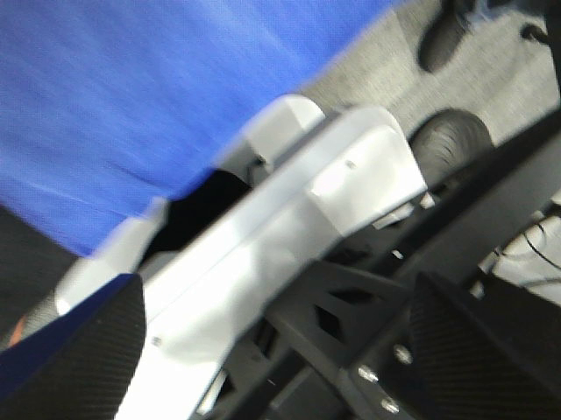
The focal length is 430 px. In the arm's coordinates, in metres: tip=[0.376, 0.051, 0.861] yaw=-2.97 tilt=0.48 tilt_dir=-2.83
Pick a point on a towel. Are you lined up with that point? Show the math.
Towel: at (132, 105)
Going straight down, the gripper lands at: (165, 188)
Gap right in the picture ≈ -0.013 m
Gap up in the picture ≈ 0.043 m
Picture right, in the arm's axes = (cos(yaw), sin(yaw)) = (cos(-2.97), sin(-2.97)) = (-0.985, -0.171)
Picture up, in the arm's axes = (-sin(yaw), cos(yaw)) = (0.171, -0.985)
Move = gap right × picture right + gap up × picture up = -0.013 × (-0.985, -0.171) + 0.043 × (0.171, -0.985) = (0.020, -0.040) m
New position = tip + move = (0.376, 0.051) + (0.020, -0.040) = (0.396, 0.011) m
Distance to move = √(0.020² + (-0.040)²) = 0.045 m
Lined up (within 0.02 m)? 0.045 ≥ 0.02, so no
